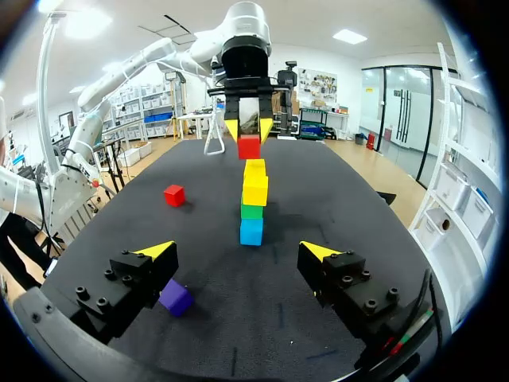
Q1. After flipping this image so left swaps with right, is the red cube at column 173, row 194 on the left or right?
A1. right

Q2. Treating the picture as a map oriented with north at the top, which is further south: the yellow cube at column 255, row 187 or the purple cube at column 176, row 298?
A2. the purple cube

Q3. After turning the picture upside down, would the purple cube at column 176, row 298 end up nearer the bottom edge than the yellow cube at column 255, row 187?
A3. no

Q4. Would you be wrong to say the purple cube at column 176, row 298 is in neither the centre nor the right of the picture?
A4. no

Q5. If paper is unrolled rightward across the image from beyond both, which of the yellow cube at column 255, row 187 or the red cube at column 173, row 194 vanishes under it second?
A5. the yellow cube

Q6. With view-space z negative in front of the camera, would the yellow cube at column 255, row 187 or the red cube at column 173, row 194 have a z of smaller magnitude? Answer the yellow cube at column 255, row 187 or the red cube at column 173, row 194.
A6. the yellow cube

